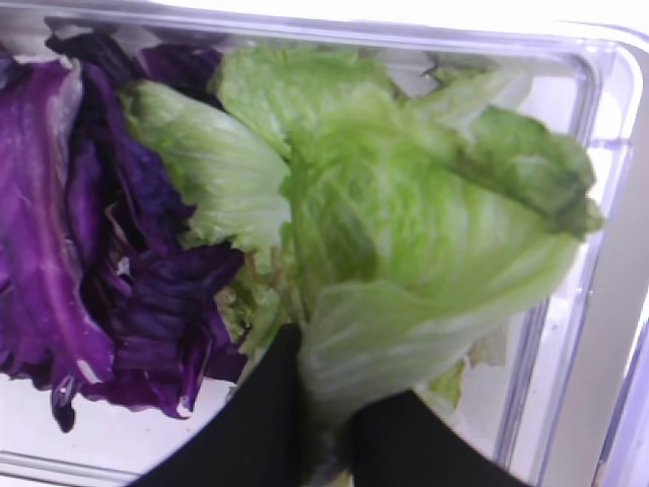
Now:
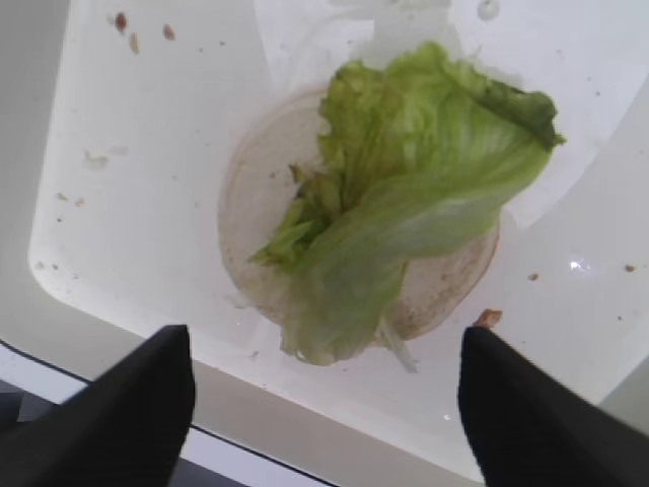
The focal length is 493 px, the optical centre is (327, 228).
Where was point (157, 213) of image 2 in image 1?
out of view
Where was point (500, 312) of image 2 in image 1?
out of view
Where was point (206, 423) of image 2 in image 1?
out of view
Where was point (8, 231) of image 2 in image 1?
out of view
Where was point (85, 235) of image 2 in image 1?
out of view
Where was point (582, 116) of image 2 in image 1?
out of view
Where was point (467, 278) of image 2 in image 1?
out of view
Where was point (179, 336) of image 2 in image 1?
on the gripper
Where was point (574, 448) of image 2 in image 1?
on the gripper
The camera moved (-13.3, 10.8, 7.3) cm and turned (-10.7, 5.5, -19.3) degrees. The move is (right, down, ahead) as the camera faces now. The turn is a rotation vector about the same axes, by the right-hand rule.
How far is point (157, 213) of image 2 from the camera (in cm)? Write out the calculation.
Same point in image 1: out of view, so can't triangulate
Estimated depth ≈ 18.6 cm
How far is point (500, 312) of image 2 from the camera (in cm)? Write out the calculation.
Same point in image 1: out of view, so can't triangulate
Estimated depth ≈ 18.6 cm
